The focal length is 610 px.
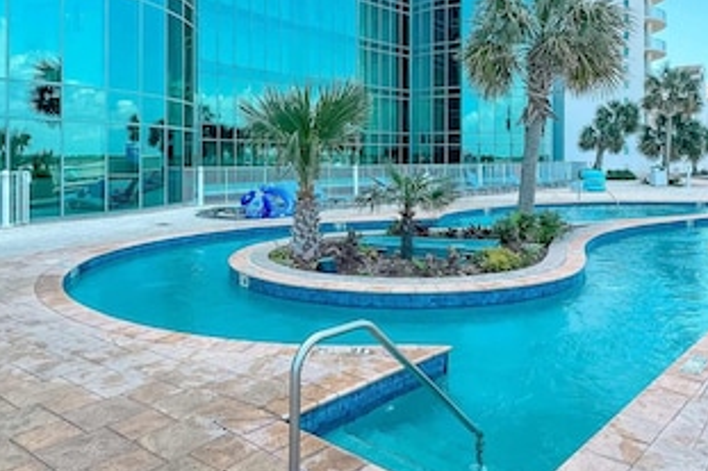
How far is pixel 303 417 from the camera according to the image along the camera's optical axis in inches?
153

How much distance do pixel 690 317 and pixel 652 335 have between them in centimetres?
99

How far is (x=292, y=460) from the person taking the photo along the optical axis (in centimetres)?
279

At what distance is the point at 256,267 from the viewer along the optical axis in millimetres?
8868

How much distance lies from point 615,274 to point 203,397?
7.48m

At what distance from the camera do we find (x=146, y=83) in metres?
16.6

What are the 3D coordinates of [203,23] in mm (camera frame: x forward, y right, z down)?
(22083, -5223, -7561)

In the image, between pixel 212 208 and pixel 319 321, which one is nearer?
pixel 319 321

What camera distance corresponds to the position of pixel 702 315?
710 cm

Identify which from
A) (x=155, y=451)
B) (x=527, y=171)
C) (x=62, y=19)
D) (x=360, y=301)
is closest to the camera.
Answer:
(x=155, y=451)

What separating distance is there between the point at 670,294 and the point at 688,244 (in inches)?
187

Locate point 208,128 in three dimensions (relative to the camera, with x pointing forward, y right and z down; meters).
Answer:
(22.46, -5.11, -3.89)

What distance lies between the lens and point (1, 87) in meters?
13.6

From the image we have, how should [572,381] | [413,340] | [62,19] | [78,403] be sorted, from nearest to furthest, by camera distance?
[78,403]
[572,381]
[413,340]
[62,19]

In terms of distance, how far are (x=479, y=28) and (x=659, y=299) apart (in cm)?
662

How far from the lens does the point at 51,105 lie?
14.4 metres

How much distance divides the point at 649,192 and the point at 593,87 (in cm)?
1493

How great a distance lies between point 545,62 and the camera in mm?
11453

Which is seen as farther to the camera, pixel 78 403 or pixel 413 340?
pixel 413 340

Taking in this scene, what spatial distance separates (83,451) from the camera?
137 inches

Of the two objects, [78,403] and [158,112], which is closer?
[78,403]

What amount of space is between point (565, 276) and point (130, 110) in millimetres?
12184

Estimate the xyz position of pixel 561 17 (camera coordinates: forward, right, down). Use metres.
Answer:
(11.09, 3.94, -4.13)
